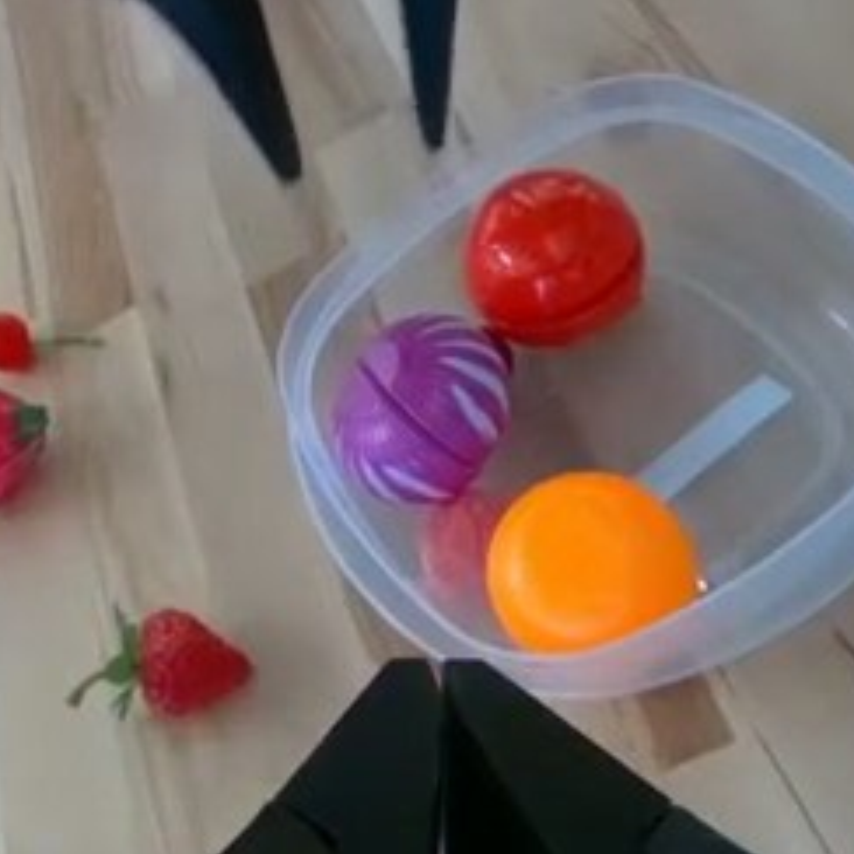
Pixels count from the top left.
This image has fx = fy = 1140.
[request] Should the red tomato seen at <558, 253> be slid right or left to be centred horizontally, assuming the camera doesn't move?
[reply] left
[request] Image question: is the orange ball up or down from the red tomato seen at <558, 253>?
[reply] down
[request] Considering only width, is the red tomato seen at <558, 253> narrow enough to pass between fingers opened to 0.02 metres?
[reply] no
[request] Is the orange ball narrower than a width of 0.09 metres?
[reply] yes
